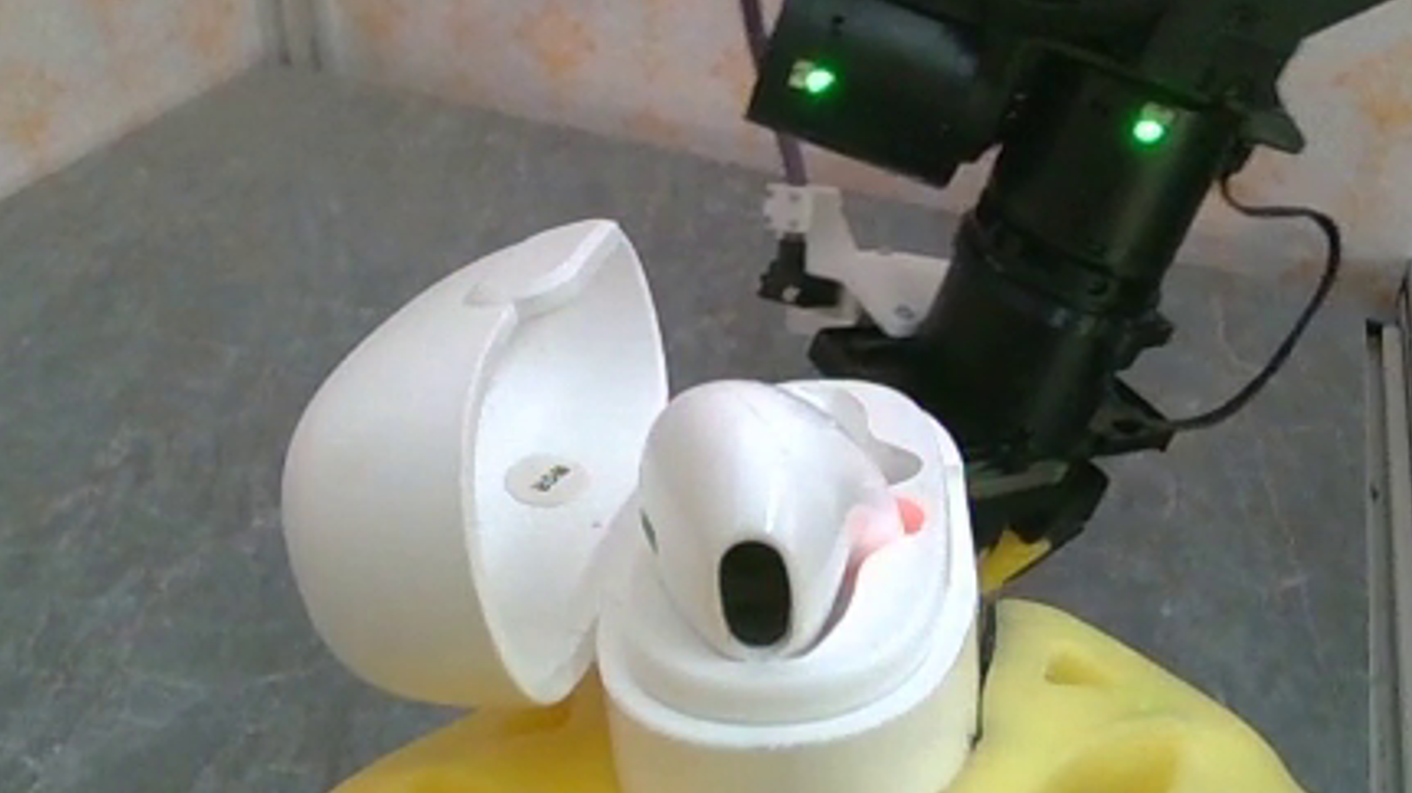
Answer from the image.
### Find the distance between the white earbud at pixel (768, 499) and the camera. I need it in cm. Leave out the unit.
6.5

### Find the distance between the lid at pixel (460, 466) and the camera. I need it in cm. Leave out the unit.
6.4

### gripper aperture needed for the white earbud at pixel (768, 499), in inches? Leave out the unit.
0.5

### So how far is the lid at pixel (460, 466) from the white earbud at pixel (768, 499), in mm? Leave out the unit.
15

